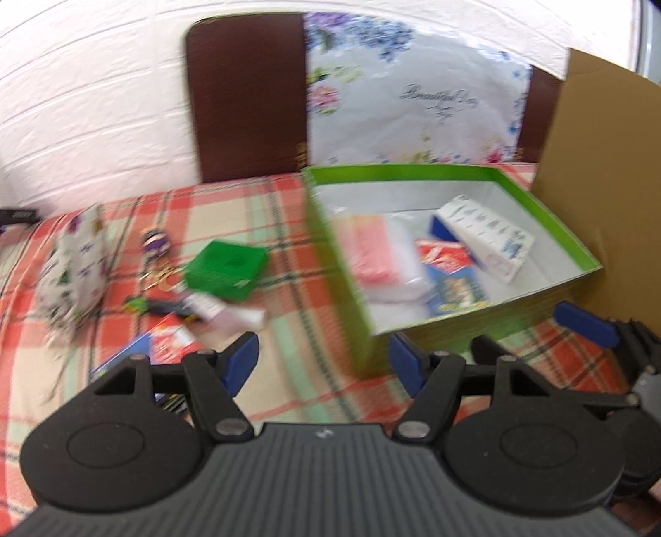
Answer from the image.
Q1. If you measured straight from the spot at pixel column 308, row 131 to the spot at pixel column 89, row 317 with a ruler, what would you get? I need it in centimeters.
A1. roughly 37.8 cm

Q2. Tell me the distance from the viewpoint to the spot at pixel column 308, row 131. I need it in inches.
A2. roughly 17.0 in

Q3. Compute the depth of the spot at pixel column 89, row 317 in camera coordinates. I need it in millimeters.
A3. roughly 236 mm

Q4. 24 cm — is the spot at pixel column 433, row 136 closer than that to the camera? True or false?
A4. false

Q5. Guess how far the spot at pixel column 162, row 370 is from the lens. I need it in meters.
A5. roughly 0.085 m

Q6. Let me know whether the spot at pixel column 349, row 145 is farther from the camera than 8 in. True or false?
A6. true

